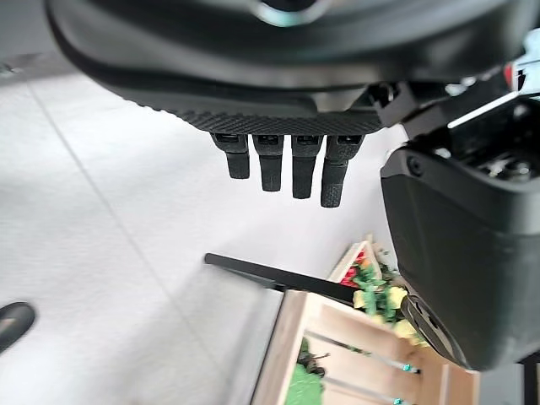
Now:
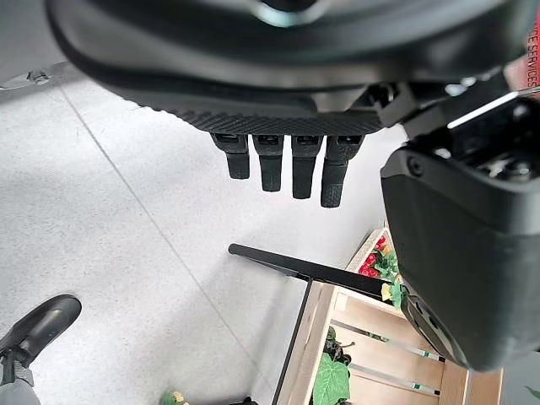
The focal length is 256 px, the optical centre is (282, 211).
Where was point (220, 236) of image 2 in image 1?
[195, 245]
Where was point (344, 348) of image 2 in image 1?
[318, 359]
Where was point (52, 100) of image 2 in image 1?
[17, 96]
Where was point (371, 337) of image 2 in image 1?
[346, 348]
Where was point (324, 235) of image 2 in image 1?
[304, 246]
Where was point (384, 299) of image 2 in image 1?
[356, 306]
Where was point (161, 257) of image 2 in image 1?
[129, 265]
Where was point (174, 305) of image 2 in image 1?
[141, 317]
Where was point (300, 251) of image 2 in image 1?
[280, 262]
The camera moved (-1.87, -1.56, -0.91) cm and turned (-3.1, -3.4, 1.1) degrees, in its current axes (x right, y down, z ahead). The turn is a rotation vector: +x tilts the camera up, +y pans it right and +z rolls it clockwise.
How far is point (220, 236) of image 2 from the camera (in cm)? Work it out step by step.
Same point in image 1: (195, 245)
Lens distortion: small
With the camera's turn undone = (195, 245) rotated by (3.1, 3.4, -1.1) degrees = (213, 232)
Disparity in x = 213 - 220 = -7 px, too small to triangulate
Depth by eye ≈ 74.7 cm
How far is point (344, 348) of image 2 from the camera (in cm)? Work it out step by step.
Same point in image 1: (318, 359)
Lens distortion: small
With the camera's turn undone = (318, 359) rotated by (3.1, 3.4, -1.1) degrees = (335, 342)
Disparity in x = 335 - 344 = -9 px, too small to triangulate
Depth by eye ≈ 51.9 cm
